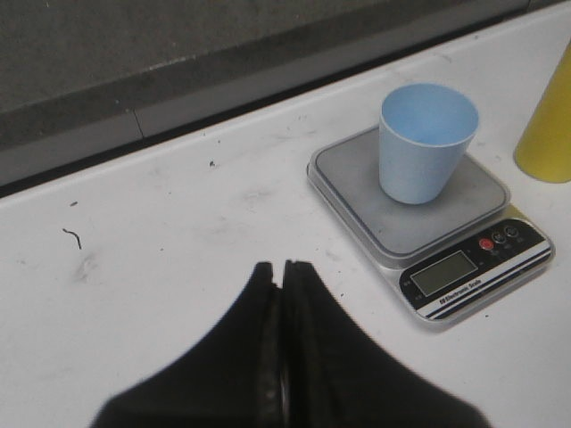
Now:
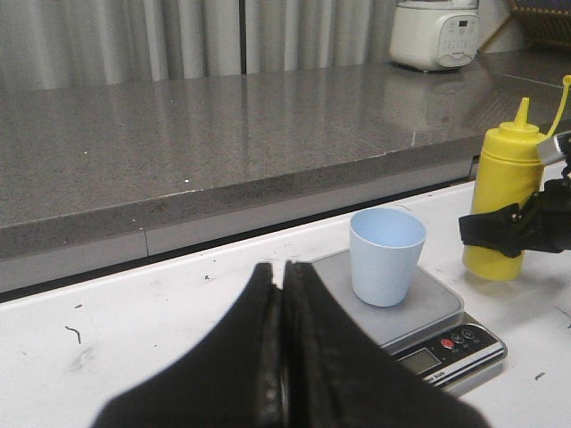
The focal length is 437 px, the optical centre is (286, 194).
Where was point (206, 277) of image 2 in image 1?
[211, 163]
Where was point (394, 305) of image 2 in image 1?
[428, 202]
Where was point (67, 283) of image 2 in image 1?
[58, 172]
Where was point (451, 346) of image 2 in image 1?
[491, 247]
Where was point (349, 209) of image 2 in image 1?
[379, 62]
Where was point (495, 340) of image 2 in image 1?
[542, 238]
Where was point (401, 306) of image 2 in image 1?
[436, 202]
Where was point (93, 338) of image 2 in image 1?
[94, 242]
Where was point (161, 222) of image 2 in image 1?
[151, 100]
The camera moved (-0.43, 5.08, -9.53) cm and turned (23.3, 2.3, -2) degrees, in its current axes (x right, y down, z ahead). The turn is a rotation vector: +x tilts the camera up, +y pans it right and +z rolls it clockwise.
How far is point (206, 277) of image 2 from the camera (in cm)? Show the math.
Match in image 1: (211, 163)
Lens distortion: small
Without the rotation = (211, 163) rotated by (-23.3, -2.3, 2) degrees = (186, 344)
Shift in y = 344 - 277 = 67 px
Pixels from centre = 344 - 194 = 150 px
Depth = (focal length × move down - pixels from centre × move ahead) / shift = (437 × 5.08 - 150 × (-9.53)) / 67 = (2219.96 - (-1429.5)) / 67 = 3649.46 / 67 = 54.5 cm
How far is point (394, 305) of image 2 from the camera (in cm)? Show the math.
Match in image 1: (428, 202)
Lens distortion: small
Without the rotation = (428, 202) rotated by (-23.3, -2.3, 2) degrees = (418, 396)
Shift in y = 396 - 305 = 91 px
Pixels from centre = 396 - 194 = 202 px
Depth = (focal length × move down - pixels from centre × move ahead) / shift = (437 × 5.08 - 202 × (-9.53)) / 91 = (2219.96 - (-1925.06)) / 91 = 4145.02 / 91 = 45.5 cm
